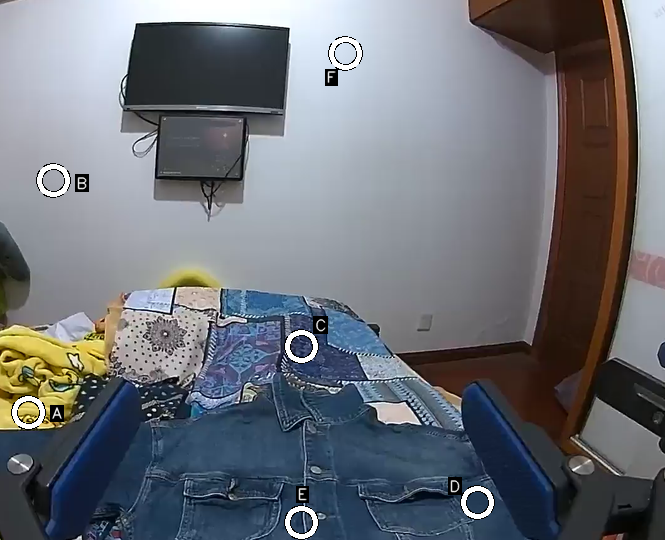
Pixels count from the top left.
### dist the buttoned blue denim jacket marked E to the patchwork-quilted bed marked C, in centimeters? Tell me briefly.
55.2 centimeters

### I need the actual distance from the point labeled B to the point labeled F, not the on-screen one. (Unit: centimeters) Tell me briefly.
Somewhere around 154.3 centimeters.

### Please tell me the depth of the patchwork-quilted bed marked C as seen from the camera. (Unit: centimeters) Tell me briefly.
Maybe 90.7 centimeters.

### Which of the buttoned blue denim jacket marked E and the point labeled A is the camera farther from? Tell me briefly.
The point labeled A, it's more distant.

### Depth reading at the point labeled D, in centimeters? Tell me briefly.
That's 41.6 centimeters.

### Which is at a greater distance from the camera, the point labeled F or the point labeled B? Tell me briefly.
The more distant is the point labeled F.

